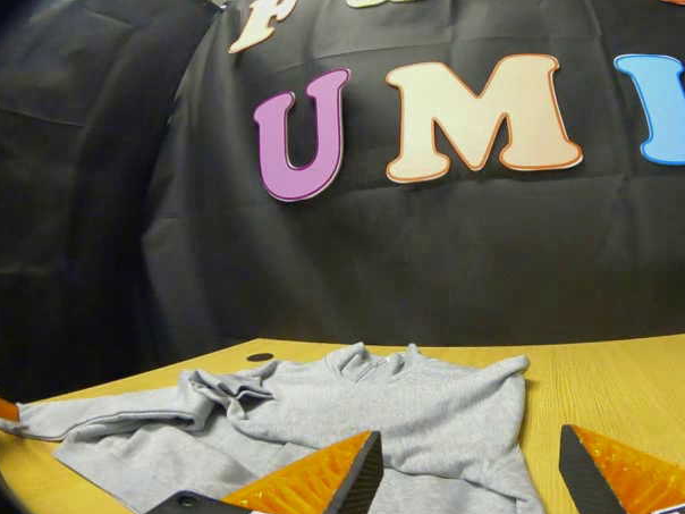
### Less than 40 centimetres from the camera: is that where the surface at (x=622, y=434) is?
Yes

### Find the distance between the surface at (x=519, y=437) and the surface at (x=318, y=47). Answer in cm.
Approximately 101.1 centimetres

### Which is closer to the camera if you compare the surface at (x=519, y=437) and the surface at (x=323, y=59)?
The surface at (x=519, y=437)

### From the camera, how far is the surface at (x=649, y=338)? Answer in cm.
Approximately 46.4 centimetres

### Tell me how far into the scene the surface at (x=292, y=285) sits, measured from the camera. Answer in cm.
Approximately 85.9 centimetres

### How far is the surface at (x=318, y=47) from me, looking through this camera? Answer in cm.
Approximately 81.4 centimetres

